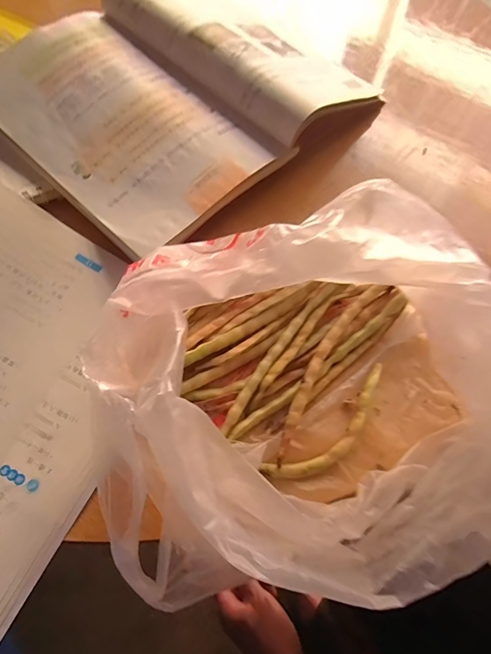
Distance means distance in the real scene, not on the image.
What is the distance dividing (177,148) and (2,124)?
163mm

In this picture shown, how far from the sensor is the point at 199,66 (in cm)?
38.3

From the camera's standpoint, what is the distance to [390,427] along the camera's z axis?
266 mm

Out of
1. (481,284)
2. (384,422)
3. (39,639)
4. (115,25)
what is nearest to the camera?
(481,284)

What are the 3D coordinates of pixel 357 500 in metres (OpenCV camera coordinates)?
(0.063, 0.098, 0.213)

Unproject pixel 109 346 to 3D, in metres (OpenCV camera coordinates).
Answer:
(-0.084, 0.013, 0.233)

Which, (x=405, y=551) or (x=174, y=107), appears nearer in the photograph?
(x=405, y=551)

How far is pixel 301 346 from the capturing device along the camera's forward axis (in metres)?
0.280

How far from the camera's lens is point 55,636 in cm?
60.7

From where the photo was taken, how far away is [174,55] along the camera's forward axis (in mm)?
392

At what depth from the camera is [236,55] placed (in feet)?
1.213

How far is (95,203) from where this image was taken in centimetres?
32.1

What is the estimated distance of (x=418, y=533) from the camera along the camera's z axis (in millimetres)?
207

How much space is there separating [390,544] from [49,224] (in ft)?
1.060

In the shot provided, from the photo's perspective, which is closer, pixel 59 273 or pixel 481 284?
pixel 481 284

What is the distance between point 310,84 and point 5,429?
394 mm

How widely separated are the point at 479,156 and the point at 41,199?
0.443m

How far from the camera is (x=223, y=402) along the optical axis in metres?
0.264

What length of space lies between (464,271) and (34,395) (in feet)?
0.891

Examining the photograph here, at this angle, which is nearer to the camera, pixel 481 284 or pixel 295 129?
pixel 481 284

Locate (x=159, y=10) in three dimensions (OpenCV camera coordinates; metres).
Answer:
(-0.082, -0.292, 0.390)

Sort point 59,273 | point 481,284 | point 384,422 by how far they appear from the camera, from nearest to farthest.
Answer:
point 481,284 → point 384,422 → point 59,273

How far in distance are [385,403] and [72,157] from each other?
322 millimetres
